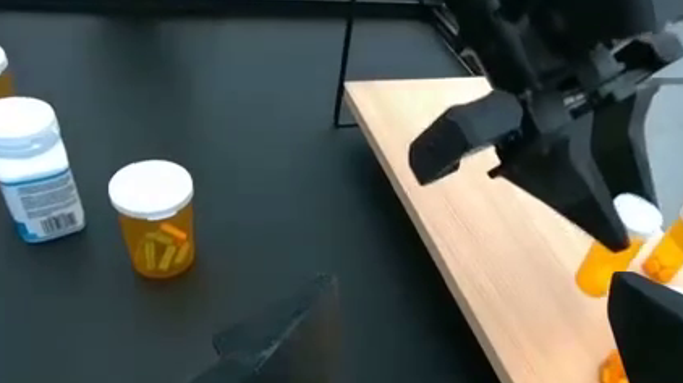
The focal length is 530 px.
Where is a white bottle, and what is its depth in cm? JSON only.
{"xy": [15, 122], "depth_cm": 29.9}
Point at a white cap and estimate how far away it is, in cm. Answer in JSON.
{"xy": [151, 185], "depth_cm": 31.0}
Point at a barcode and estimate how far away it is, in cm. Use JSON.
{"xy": [57, 223], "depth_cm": 33.7}
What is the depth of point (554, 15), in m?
0.25
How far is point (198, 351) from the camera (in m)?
0.31
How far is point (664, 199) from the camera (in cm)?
201.2
